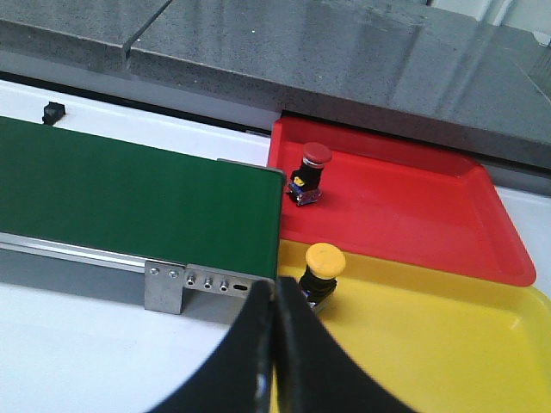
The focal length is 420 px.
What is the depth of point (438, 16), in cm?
101.1
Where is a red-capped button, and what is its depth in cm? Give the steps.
Position in the image: (316, 152)
Edges: (303, 148), (331, 158)
Span in the image = sqrt((331 - 303)^2 + (158 - 148)^2) = 30 px
True span ≈ 3.6 cm
Depth = focal length * true span / span in the image = 420 * 3.6 / 30 = 50.4 cm
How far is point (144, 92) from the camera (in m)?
0.622
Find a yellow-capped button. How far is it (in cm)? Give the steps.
Position in the image: (325, 261)
Edges: (315, 244), (336, 276)
Span in the image = sqrt((336 - 315)^2 + (276 - 244)^2) = 38 px
True span ≈ 3.6 cm
Depth = focal length * true span / span in the image = 420 * 3.6 / 38 = 39.8 cm
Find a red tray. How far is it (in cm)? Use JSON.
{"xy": [400, 201], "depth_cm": 58.8}
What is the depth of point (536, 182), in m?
0.664
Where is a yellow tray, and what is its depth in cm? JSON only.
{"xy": [454, 343], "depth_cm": 42.9}
